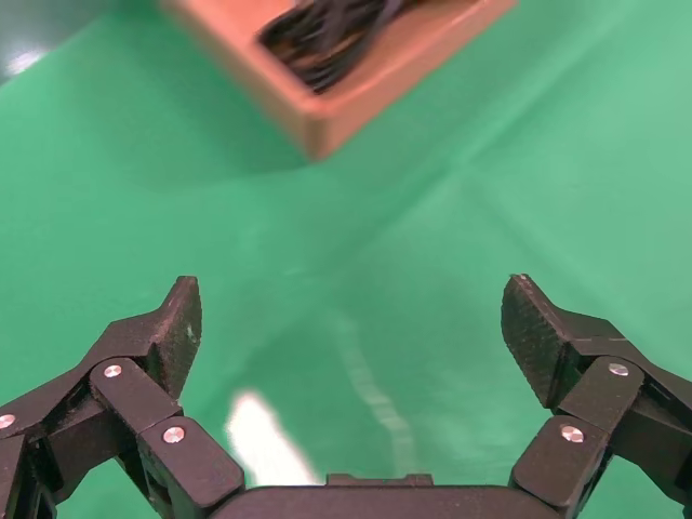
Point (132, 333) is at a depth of 0.119 metres.
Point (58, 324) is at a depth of 0.267 metres.
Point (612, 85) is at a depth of 0.315 metres.
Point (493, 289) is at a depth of 0.279 metres.
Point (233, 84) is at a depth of 0.310 metres.
